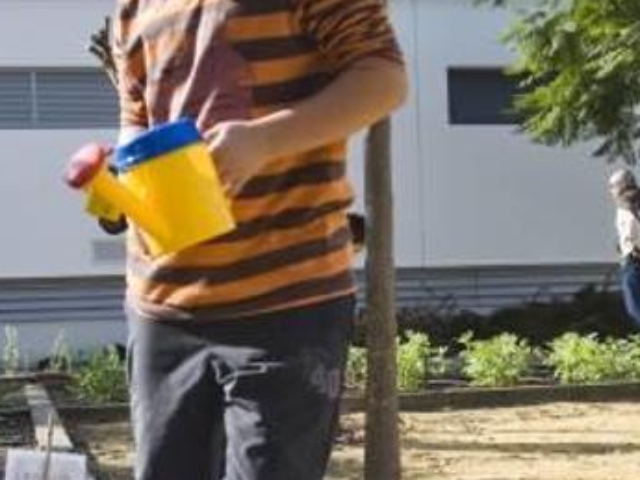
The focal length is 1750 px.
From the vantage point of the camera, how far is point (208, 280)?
8.82ft

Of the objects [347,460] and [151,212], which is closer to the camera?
[151,212]

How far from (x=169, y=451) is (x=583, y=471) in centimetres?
617

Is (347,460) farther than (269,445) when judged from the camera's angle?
Yes

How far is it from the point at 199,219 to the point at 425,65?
19558mm

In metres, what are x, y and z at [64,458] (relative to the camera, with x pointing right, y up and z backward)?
(-0.59, -0.50, -4.10)

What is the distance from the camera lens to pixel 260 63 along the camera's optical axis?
266cm

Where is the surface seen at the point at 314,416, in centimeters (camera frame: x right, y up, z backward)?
(-1, -27, -266)

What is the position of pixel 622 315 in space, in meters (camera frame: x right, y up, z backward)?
(3.48, -0.88, -20.07)

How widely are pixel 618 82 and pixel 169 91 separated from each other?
15.4 m

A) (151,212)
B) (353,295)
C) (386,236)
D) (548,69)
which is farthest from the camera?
(548,69)

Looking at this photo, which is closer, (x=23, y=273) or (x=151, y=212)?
(x=151, y=212)

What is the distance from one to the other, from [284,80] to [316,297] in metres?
0.33

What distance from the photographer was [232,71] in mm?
2674

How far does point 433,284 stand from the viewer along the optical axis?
72.4 feet

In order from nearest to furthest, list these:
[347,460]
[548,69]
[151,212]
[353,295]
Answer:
1. [151,212]
2. [353,295]
3. [347,460]
4. [548,69]

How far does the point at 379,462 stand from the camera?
253 inches

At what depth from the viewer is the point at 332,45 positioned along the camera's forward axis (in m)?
2.63

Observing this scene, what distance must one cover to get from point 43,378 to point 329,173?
11337 millimetres

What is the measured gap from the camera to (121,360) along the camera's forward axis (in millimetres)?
13721

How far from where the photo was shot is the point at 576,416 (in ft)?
38.5

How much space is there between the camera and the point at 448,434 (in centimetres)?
1075

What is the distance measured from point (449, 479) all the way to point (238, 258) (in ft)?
19.9
